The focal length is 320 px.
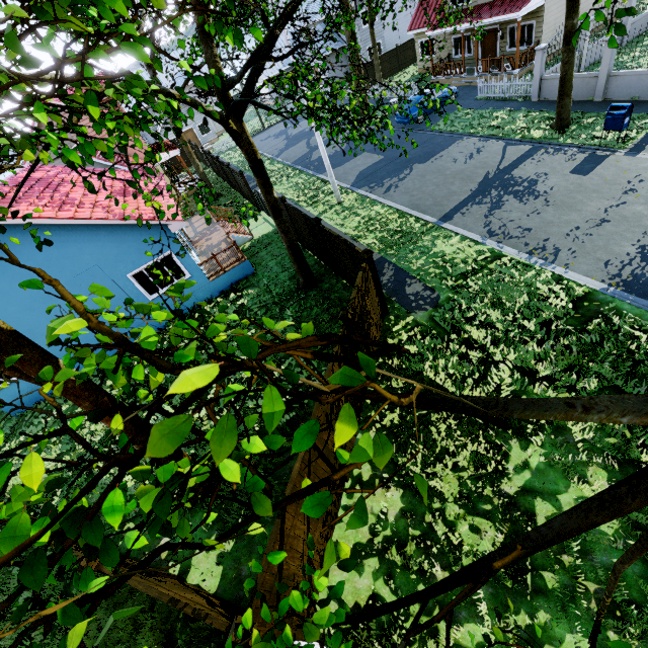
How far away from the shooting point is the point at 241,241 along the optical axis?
1805 cm

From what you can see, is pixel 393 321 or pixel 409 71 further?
pixel 409 71

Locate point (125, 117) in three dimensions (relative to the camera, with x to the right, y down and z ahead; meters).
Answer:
(-1.50, -1.56, 2.45)

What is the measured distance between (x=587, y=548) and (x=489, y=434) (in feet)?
7.65

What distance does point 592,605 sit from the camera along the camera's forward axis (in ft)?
16.4

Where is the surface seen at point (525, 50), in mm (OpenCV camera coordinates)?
(12732, -17263, 20422)

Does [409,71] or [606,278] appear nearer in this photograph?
[606,278]

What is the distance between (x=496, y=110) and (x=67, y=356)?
24.4 m

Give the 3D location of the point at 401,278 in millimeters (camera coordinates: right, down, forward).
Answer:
(2835, -1649, 11859)

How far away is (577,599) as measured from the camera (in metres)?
5.07

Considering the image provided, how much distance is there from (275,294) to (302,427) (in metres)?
13.0

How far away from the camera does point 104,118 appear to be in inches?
96.4

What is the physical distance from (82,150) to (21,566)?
3.46 meters

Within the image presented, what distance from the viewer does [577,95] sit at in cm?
1656

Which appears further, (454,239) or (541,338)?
(454,239)

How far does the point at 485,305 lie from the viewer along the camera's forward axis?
31.6 ft

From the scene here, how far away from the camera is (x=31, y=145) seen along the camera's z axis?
99.8 inches

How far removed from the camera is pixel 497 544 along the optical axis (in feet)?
19.1

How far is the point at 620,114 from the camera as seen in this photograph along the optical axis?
12359 mm

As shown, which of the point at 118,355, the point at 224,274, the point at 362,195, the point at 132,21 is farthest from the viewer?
the point at 362,195

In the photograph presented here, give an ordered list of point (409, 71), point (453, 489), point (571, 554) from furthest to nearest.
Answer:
point (409, 71) → point (453, 489) → point (571, 554)

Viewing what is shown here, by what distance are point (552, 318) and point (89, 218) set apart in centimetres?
1502

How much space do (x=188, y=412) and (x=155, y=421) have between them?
120cm
